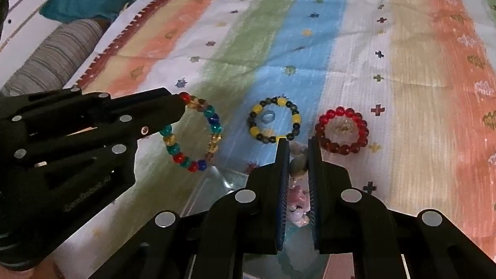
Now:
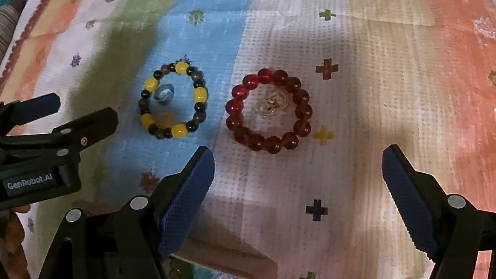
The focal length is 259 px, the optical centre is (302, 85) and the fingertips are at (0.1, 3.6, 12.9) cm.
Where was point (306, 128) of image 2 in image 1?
[364, 142]
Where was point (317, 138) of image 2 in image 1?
[371, 148]
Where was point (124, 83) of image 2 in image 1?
[232, 105]
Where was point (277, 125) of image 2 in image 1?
[346, 140]
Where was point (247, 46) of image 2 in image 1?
[327, 93]
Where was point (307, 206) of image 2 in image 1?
[364, 186]
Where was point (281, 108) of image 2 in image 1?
[349, 130]
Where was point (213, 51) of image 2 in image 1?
[303, 93]
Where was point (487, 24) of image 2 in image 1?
[485, 85]
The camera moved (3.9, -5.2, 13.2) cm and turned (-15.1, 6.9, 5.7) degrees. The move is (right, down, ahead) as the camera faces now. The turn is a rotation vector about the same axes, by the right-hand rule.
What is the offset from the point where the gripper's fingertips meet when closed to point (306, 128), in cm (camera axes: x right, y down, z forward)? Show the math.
Match in image 1: (364, 142)
Lens distortion: small
Without the rotation = (364, 142) rotated by (15.1, -6.9, -5.7) degrees = (333, 68)
Shift in y = 68 - 128 = -60 px
Pixels from centre = 68 - 85 = -17 px
Depth = (focal length × move down - pixels from centre × move ahead) / shift = (259 × (-5.2) - (-17) × 13.2) / (-60) = (-1346.8 - (-224.4)) / (-60) = -1122.4 / (-60) = 18.7 cm
Right of the camera = (x - centre x) × depth / focal length = (306 - 302) × 18.7 / 259 = 0.3 cm
Down from the camera = (y - centre y) × depth / focal length = (128 - 85) × 18.7 / 259 = 3.1 cm
From the fingertips = (right, down, depth) - fingertips = (0.3, 3.1, 18.7) - (0.1, 3.6, 12.9) = (0.2, -0.5, 5.8) cm
Between the fingers? no
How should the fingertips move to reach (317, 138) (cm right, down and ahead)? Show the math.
Match in image 1: (371, 148)
Lens distortion: small
Without the rotation = (371, 148) rotated by (15.1, -6.9, -5.7) degrees = (339, 73)
Shift in y = 73 - 138 = -65 px
Pixels from centre = 73 - 85 = -12 px
Depth = (focal length × move down - pixels from centre × move ahead) / shift = (259 × (-5.2) - (-12) × 13.2) / (-65) = (-1346.8 - (-158.4)) / (-65) = -1188.4 / (-65) = 18.3 cm
Right of the camera = (x - centre x) × depth / focal length = (317 - 302) × 18.3 / 259 = 1.1 cm
Down from the camera = (y - centre y) × depth / focal length = (138 - 85) × 18.3 / 259 = 3.7 cm
From the fingertips = (right, down, depth) - fingertips = (1.1, 3.7, 18.3) - (0.1, 3.6, 12.9) = (1.0, 0.1, 5.4) cm
Between the fingers? no
